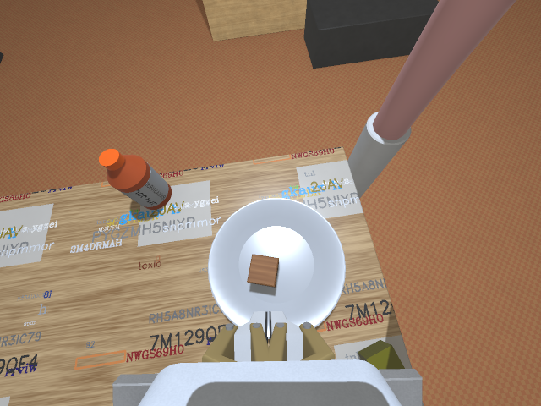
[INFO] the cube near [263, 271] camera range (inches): 14.1
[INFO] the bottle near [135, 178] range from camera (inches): 14.4
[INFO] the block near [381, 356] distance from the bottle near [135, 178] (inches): 17.5
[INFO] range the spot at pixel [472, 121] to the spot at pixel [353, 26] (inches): 35.0
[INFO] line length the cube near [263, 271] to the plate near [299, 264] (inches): 3.0
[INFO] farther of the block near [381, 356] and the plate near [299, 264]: plate
